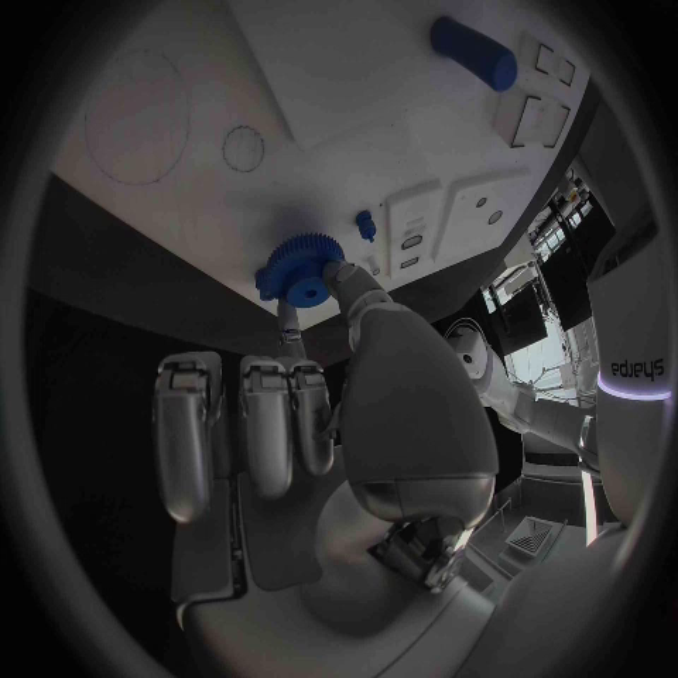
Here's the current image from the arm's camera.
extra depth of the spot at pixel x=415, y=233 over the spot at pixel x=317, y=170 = 2.8 inches
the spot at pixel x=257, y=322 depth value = 10.3 inches
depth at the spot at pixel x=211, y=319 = 8.3 inches
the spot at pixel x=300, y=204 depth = 4.8 inches
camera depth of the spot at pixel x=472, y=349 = 11.4 inches
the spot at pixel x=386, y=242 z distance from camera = 7.2 inches
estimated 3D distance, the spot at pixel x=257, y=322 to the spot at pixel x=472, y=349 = 14.3 inches
